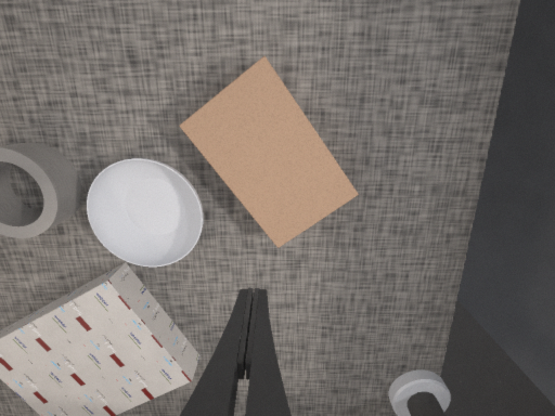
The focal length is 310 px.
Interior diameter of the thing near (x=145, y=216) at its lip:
133 mm
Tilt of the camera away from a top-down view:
19 degrees
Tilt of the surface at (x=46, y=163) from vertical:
0 degrees
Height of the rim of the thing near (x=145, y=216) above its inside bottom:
33 mm
